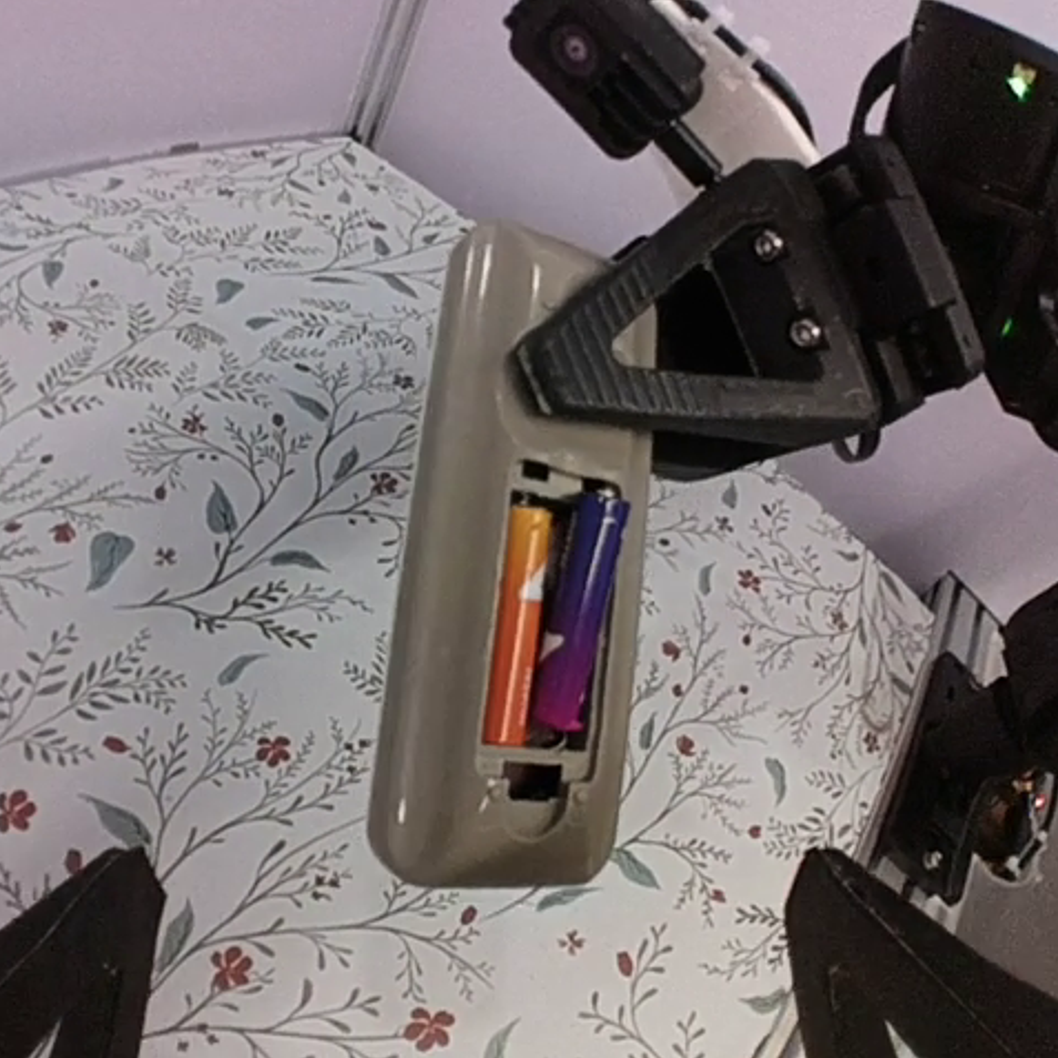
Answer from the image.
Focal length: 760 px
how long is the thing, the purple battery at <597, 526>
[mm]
44 mm.

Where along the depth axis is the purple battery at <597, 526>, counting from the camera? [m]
0.135 m.

